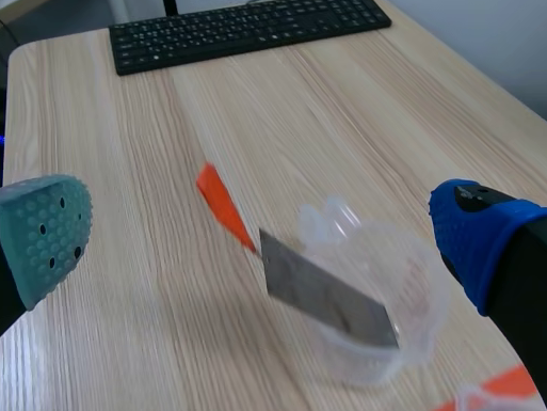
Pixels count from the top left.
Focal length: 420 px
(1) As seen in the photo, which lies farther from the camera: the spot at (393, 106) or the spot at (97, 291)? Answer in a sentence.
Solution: The spot at (393, 106) sits farther back.
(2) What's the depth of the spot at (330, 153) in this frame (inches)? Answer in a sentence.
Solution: That's 18.2 in.
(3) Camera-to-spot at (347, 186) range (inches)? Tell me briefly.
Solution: 16.9 in, roughly.
